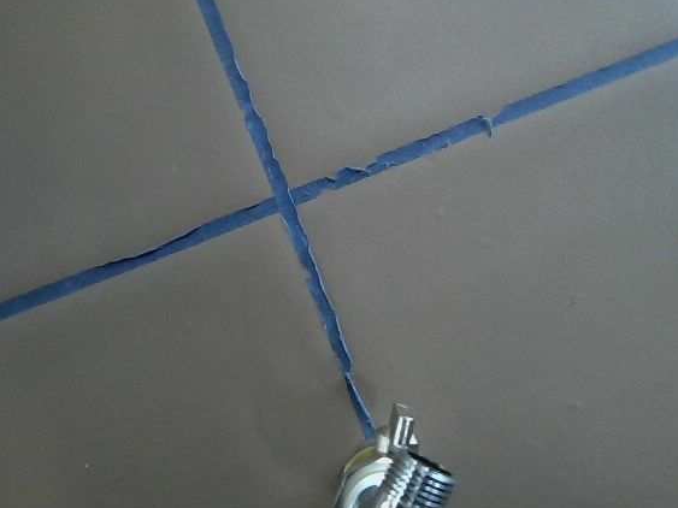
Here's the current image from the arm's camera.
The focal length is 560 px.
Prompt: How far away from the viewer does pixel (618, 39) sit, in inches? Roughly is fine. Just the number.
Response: 13

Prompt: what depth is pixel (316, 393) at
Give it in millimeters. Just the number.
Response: 309

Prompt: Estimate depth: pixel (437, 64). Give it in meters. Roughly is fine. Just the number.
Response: 0.33

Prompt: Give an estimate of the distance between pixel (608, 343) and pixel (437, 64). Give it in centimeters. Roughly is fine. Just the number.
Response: 19

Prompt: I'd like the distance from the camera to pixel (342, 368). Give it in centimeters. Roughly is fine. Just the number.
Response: 31

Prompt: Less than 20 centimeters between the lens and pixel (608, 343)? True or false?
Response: false

